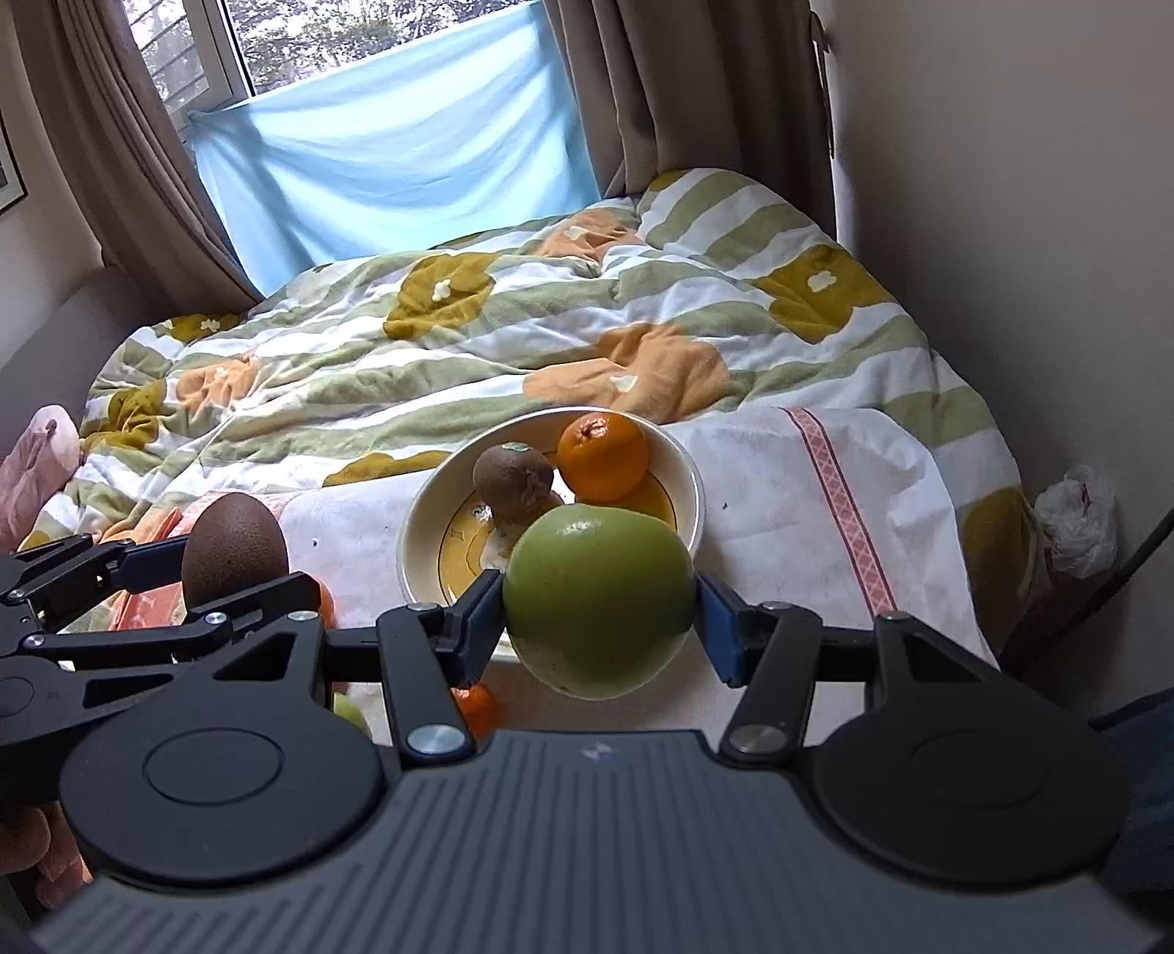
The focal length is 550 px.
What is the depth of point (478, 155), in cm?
131.1
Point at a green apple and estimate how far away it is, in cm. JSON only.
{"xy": [601, 588], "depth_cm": 11.6}
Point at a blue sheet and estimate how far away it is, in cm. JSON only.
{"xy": [450, 133], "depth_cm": 126.5}
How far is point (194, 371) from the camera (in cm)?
100.4
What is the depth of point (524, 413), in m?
0.716
